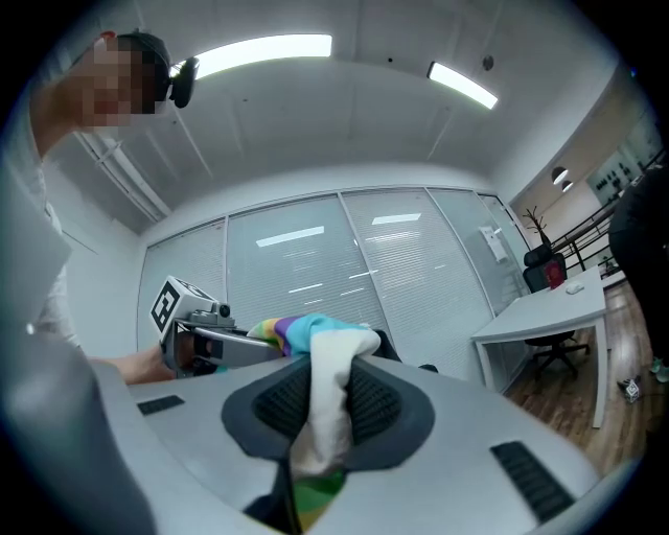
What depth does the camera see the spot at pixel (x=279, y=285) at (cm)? 106.0
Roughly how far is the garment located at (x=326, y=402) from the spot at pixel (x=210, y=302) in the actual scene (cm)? 20.5
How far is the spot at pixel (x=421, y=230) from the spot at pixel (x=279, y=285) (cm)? 131.8
